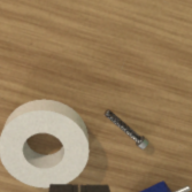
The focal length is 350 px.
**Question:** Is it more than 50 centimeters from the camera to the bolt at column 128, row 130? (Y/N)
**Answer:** N

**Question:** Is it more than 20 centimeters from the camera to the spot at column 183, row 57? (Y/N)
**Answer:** Y

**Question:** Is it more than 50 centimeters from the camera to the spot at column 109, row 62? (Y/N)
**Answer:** N

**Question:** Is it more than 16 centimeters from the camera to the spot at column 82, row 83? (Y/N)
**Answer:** Y

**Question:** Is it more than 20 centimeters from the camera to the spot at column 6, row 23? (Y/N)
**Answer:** Y

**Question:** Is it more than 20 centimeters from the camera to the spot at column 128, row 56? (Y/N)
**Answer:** Y

